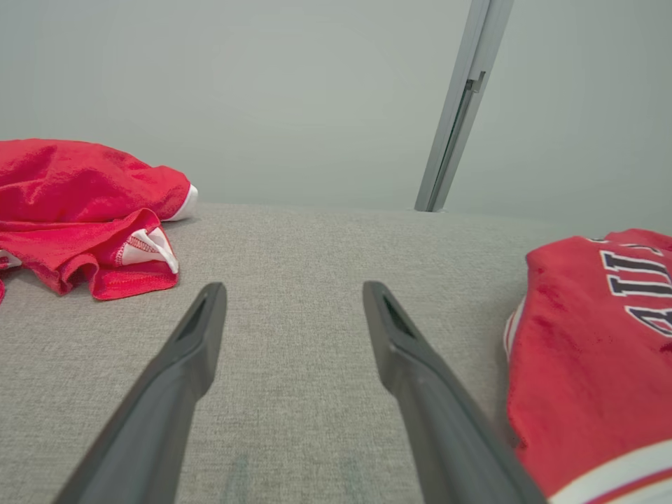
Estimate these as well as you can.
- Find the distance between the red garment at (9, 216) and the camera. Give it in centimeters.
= 23.7
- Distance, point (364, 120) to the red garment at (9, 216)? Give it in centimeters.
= 51.8
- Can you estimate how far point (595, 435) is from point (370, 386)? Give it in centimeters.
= 9.6
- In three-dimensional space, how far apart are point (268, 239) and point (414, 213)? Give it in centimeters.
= 18.9
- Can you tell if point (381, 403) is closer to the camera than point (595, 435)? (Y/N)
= N
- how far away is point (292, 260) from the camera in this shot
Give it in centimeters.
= 27.9
